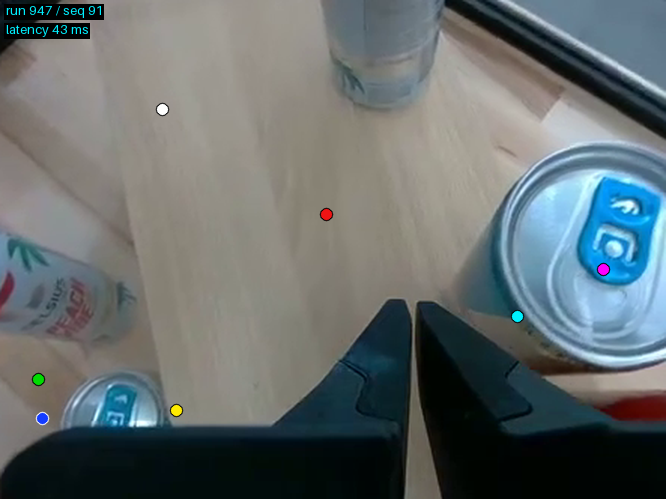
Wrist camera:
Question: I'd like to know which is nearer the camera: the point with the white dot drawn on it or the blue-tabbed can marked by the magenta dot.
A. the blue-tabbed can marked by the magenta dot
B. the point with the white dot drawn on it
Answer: A. the blue-tabbed can marked by the magenta dot

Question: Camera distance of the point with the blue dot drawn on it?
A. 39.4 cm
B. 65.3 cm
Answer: A. 39.4 cm

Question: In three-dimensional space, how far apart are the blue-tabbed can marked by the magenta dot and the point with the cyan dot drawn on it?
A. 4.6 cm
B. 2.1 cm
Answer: B. 2.1 cm

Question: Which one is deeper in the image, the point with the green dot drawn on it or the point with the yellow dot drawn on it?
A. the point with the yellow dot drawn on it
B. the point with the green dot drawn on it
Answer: B. the point with the green dot drawn on it

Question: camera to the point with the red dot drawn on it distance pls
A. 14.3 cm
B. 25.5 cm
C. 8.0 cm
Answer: B. 25.5 cm

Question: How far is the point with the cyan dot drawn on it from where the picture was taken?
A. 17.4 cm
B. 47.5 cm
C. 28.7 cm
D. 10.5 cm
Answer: D. 10.5 cm

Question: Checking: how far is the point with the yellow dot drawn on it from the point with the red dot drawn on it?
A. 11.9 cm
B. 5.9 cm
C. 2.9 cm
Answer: A. 11.9 cm

